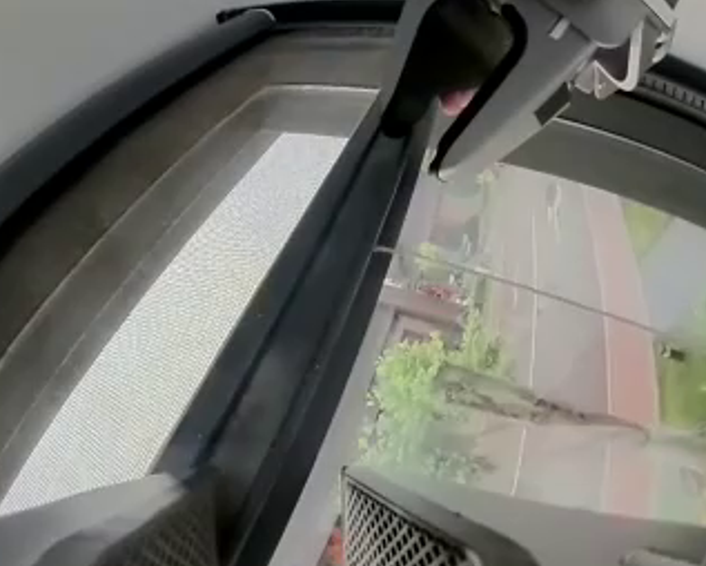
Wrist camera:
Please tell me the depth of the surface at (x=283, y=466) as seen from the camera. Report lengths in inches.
Maybe 4.2 inches.
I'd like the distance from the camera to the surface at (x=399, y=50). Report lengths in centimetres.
Around 17.7 centimetres.
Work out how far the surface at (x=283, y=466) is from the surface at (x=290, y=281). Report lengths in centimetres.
Looks like 7.2 centimetres.
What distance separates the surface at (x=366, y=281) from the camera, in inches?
I'd estimate 5.8 inches.
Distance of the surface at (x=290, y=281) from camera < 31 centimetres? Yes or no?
Yes
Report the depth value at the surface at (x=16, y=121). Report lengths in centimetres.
Approximately 21.2 centimetres.
